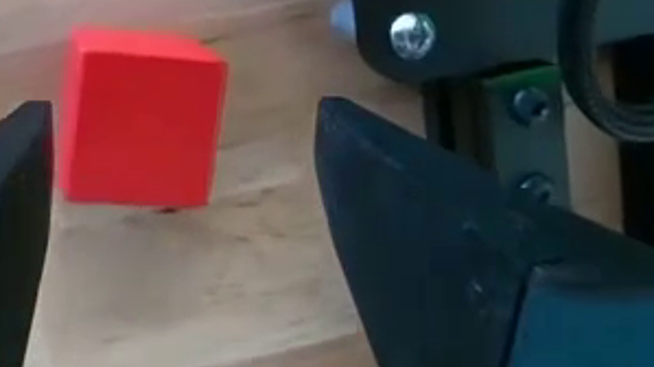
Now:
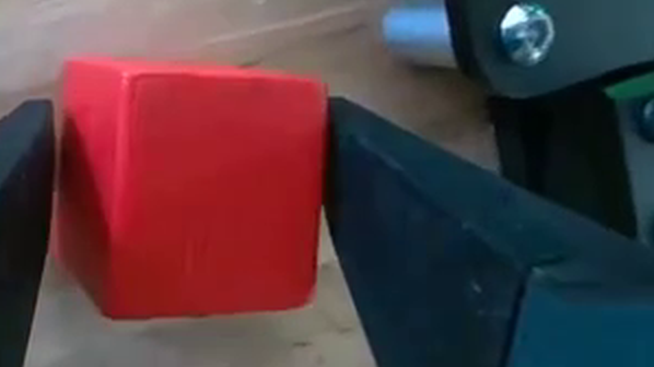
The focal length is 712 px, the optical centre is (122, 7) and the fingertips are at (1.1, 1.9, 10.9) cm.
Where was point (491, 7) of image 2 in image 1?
[385, 14]
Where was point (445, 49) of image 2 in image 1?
[354, 42]
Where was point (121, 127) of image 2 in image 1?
[78, 88]
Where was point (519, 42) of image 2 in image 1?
[404, 42]
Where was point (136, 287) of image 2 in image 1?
[87, 183]
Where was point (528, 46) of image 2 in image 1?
[412, 45]
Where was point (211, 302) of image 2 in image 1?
[137, 195]
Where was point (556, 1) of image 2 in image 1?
[442, 11]
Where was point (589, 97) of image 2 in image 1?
[472, 84]
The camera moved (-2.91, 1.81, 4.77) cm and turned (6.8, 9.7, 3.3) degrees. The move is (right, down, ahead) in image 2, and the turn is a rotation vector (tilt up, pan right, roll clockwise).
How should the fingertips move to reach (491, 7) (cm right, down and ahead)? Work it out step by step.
Same point in image 1: (385, 14)
Lens distortion: small
Without the rotation = (385, 14) rotated by (-6.8, -9.7, -3.3) degrees = (259, 86)
Disparity in x = 259 - 491 = -232 px
Pixels from centre = 259 - 122 = 137 px
Depth = (focal length * move right - pixels from centre * move ahead) / disparity = (712 * (-2.91) - 137 * 4.77) / (-232) = (-2071.92 - 653.49) / (-232) = -2725.41 / (-232) = 11.7 cm
Right of the camera = (x - centre x) * depth / focal length = (491 - 122) * 11.7 / 712 = 6.1 cm
Down from the camera = (y - centre y) * depth / focal length = (7 - 7) * 11.7 / 712 = 0.0 cm
Offset = (right, down, depth) - fingertips = (6.1, 0.0, 11.7) - (1.1, 1.9, 10.9) = (5.0, -1.9, 0.8) cm
If I closed now, would that point be between the fingertips? no
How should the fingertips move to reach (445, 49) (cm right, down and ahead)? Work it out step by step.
Same point in image 1: (354, 42)
Lens distortion: small
Without the rotation = (354, 42) rotated by (-6.8, -9.7, -3.3) degrees = (232, 115)
Disparity in x = 232 - 445 = -213 px
Pixels from centre = 232 - 122 = 110 px
Depth = (focal length * move right - pixels from centre * move ahead) / disparity = (712 * (-2.91) - 110 * 4.77) / (-213) = (-2071.92 - 524.7) / (-213) = -2596.62 / (-213) = 12.2 cm
Right of the camera = (x - centre x) * depth / focal length = (445 - 122) * 12.2 / 712 = 5.5 cm
Down from the camera = (y - centre y) * depth / focal length = (49 - 7) * 12.2 / 712 = 0.7 cm
Offset = (right, down, depth) - fingertips = (5.5, 0.7, 12.2) - (1.1, 1.9, 10.9) = (4.4, -1.2, 1.3) cm
If I closed now, would that point be between the fingertips? no
